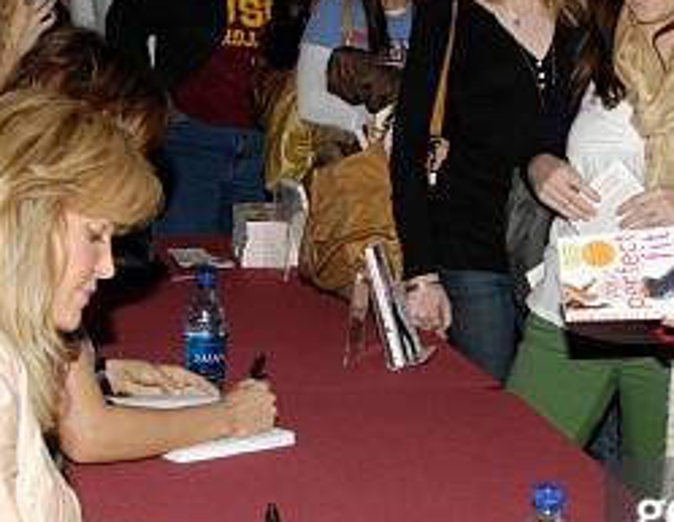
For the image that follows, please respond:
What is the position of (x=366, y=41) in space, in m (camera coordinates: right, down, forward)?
(0.08, -0.57, 5.63)

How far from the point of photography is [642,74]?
4065mm

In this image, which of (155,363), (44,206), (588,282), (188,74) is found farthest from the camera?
(188,74)

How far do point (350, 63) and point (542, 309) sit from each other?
1627 mm

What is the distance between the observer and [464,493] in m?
3.07

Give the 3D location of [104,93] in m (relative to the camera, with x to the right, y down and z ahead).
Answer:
(-0.36, -0.26, 3.42)

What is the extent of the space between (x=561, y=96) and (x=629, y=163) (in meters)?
0.37

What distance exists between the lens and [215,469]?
322 cm

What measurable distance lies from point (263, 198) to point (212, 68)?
0.45 meters

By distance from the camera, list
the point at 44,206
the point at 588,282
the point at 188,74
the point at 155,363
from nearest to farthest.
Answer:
the point at 44,206, the point at 588,282, the point at 155,363, the point at 188,74

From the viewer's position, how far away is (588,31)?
4209 mm

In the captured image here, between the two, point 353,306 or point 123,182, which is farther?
point 353,306

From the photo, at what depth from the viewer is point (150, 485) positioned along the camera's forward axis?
3.12 metres

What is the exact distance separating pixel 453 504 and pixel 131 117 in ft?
2.87

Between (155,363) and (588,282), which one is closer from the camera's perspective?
(588,282)

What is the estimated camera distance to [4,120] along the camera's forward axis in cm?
247

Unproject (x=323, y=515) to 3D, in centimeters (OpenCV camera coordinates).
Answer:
(-2, 35, 294)

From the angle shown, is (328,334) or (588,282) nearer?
(588,282)

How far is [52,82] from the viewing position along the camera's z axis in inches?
133

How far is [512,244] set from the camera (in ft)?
14.3

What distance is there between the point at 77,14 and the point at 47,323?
563 centimetres

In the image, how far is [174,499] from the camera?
3050 mm

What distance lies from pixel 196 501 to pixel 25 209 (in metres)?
0.72
